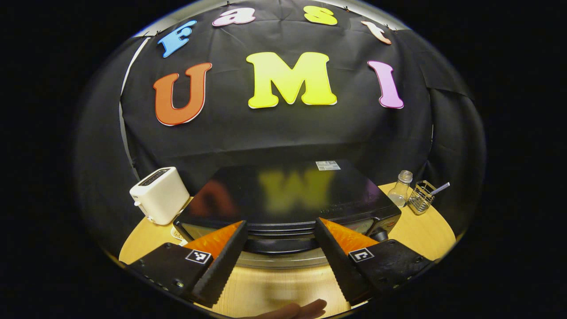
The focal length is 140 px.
<question>Estimate depth: the black electric oven at column 283, row 195. (Unit: millimetres) A rough figure will do. Write numbers in words.</question>
<answer>two hundred fifteen millimetres</answer>
<question>how far away is the surface at column 235, row 250 from the camera in this shot
(Unit: millimetres) A rough figure will do. Write numbers in words.</question>
<answer>ninety-six millimetres</answer>
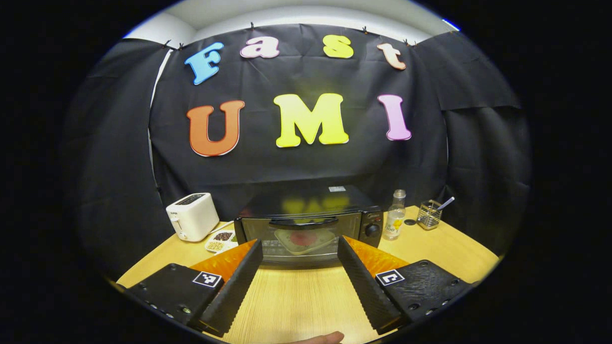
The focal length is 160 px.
<question>Estimate depth: the oven at column 307, row 224. (Unit: millimetres) A rough figure will do. Write numbers in words.</question>
<answer>two hundred ninety-eight millimetres</answer>
<question>how far away is the white toaster at column 193, row 216 from the camera in this shot
(Unit: millimetres) A rough figure will do. Write numbers in words.</question>
<answer>four hundred thirty millimetres</answer>
